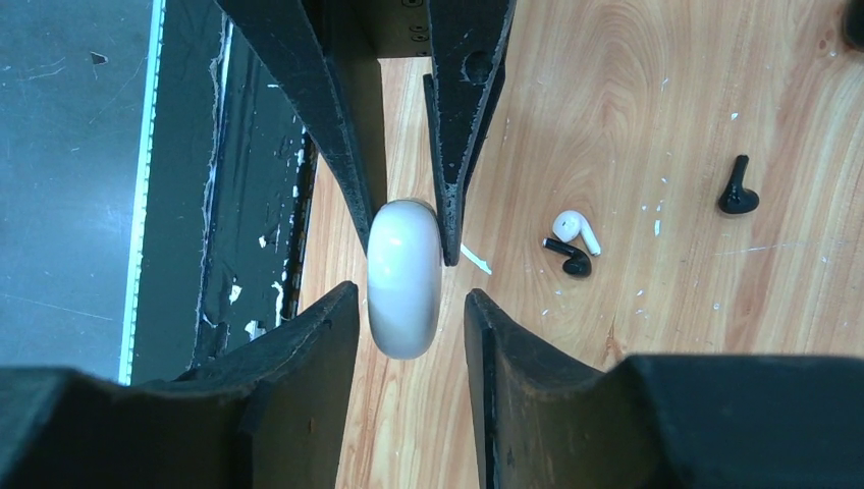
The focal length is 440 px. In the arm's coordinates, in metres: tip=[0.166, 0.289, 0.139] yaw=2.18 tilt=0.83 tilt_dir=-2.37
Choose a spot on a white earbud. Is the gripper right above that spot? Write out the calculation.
White earbud: at (571, 224)
Where the gripper would land: (410, 294)
Error right in the image ≈ 0.066 m
Error up in the image ≈ 0.022 m
Image right, in the arm's axes = (cos(yaw), sin(yaw)) = (cos(2.18), sin(2.18)) = (-0.572, 0.820)
Image up, in the arm's axes = (-sin(yaw), cos(yaw)) = (-0.820, -0.572)
Move = error right × image right + error up × image up = 0.066 × (-0.572, 0.820) + 0.022 × (-0.820, -0.572) = (-0.056, 0.042) m
New position = tip + move = (0.166, 0.289) + (-0.056, 0.042) = (0.110, 0.331) m
Distance to move = √((-0.056)² + 0.042²) = 0.070 m
Lined up (within 0.02 m)? 0.070 ≥ 0.02, so no
